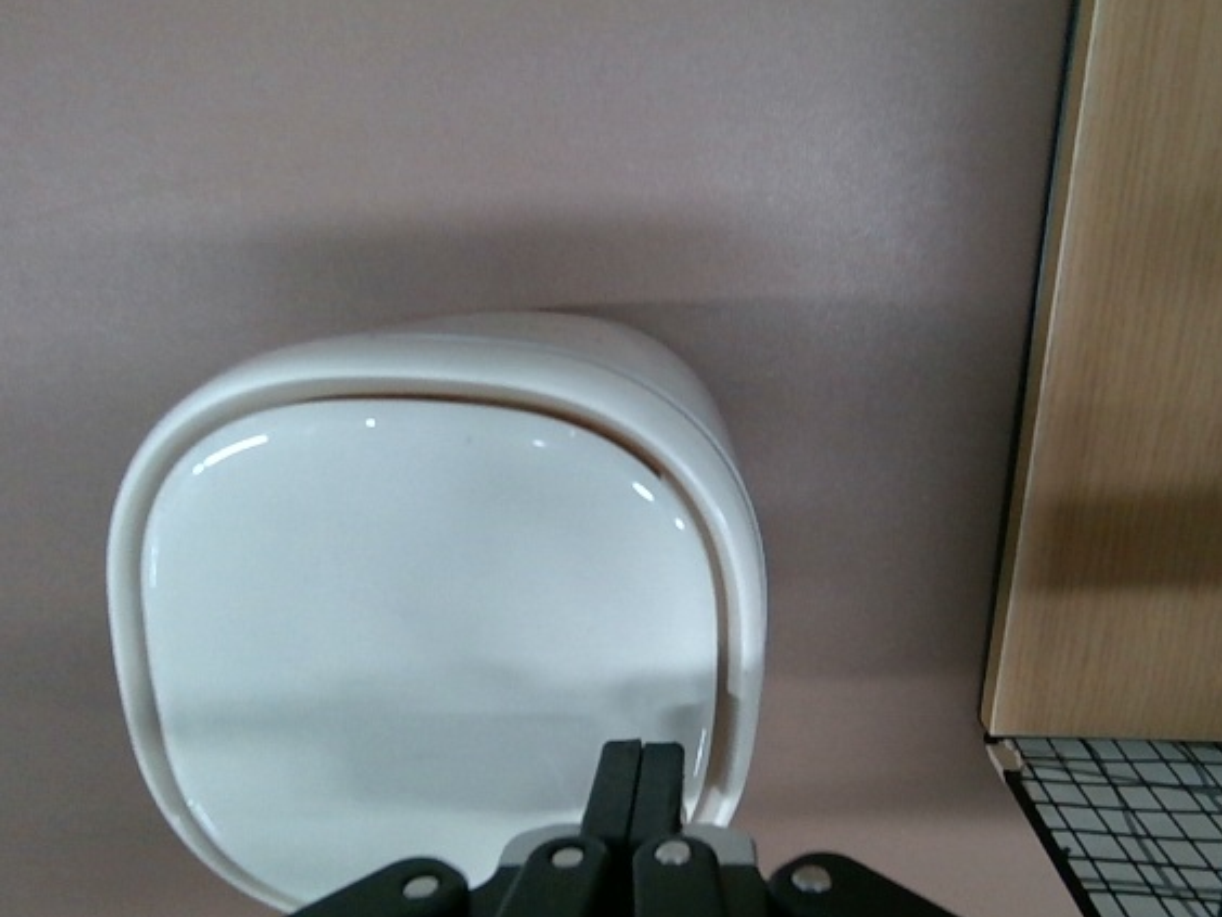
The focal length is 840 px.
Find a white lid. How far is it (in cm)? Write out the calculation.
Location: (436, 562)
Edges: (118, 658), (759, 552)
Span in pixels = sqrt((759 - 118)^2 + (658 - 552)^2) = 650 px
True span: about 13.0 cm
Depth = focal length * true span / span in pixels = 840 * 13.0 / 650 = 16.8 cm
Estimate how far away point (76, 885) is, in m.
0.343
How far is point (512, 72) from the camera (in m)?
0.264
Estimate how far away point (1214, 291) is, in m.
0.260
